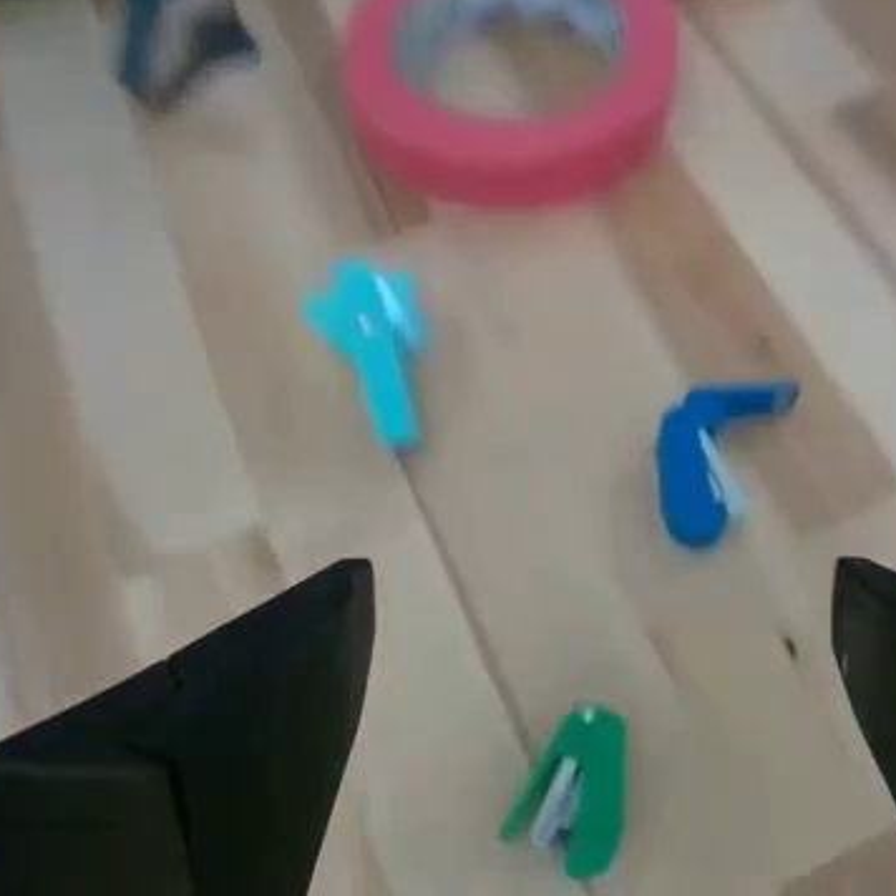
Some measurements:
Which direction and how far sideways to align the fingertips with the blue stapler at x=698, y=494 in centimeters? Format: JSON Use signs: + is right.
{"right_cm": 3.5}
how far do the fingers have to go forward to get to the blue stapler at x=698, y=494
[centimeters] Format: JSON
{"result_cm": 11.0}
